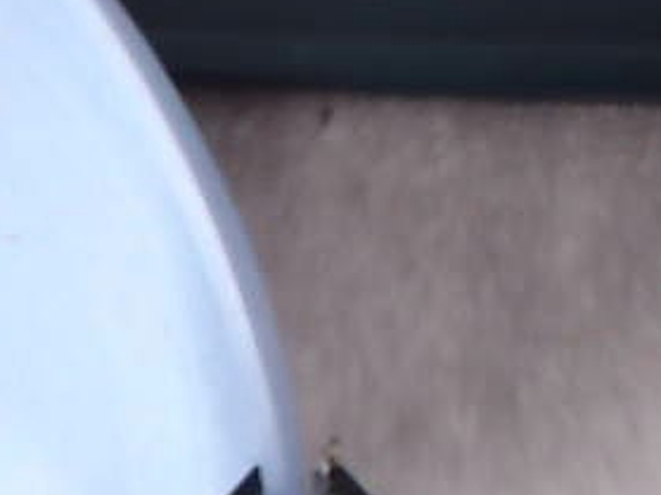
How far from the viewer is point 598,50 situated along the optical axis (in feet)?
0.805

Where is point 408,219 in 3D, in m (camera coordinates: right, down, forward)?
(0.019, -0.007, 0.261)

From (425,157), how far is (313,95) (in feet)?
0.111

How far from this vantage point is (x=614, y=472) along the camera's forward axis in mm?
238

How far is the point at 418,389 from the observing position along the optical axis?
255mm

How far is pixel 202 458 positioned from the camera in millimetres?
143

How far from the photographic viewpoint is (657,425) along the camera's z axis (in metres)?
0.236

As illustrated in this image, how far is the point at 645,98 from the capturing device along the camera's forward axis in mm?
241

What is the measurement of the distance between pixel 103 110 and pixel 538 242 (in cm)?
13.9

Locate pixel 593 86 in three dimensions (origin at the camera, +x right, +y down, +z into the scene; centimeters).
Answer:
(5.9, -3.6, 24.5)

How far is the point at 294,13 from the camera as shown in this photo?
0.272m

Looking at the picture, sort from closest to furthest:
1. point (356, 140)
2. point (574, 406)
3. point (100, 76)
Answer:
point (100, 76)
point (574, 406)
point (356, 140)

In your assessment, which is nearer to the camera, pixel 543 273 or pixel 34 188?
pixel 34 188

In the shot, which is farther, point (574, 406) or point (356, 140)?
point (356, 140)

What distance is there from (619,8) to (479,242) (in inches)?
2.40

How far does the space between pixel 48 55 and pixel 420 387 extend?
14.4 cm

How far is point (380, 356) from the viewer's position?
0.259 m

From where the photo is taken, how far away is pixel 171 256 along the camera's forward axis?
137mm

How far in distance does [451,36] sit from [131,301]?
0.138m

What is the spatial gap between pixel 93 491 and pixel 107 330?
0.028 metres

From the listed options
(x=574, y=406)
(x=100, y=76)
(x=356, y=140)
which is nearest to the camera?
(x=100, y=76)

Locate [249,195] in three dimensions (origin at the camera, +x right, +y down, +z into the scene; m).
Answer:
(-0.021, -0.013, 0.276)

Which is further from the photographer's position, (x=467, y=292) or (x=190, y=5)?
(x=190, y=5)
